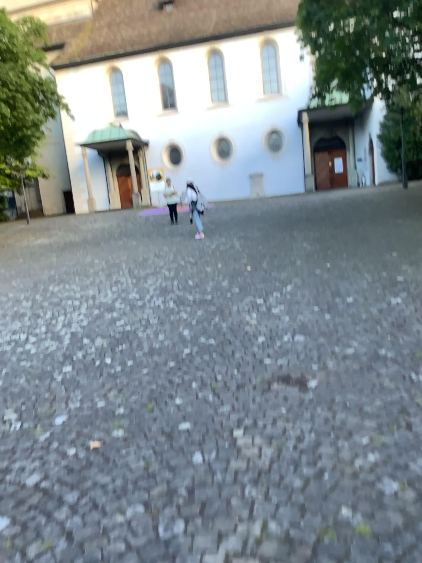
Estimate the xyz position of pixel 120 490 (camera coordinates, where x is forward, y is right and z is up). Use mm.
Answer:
(2285, -439, -1058)

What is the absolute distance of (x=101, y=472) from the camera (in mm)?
2465

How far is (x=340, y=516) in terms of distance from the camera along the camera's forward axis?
1.92 m

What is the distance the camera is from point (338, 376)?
345 centimetres

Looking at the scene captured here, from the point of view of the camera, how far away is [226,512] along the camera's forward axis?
2035 mm

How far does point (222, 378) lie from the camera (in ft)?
12.0

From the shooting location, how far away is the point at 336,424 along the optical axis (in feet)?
8.96

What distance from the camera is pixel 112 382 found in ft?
12.6

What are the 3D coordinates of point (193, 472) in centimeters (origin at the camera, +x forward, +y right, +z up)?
(238, -9, -101)

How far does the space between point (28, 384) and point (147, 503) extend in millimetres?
2294

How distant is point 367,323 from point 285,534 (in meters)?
2.98

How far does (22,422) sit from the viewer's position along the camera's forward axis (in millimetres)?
3268

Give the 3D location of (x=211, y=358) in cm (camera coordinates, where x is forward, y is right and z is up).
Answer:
(414, 1, -74)

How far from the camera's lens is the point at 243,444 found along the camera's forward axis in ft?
8.58

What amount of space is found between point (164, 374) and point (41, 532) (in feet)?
6.28

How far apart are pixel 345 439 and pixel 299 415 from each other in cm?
40
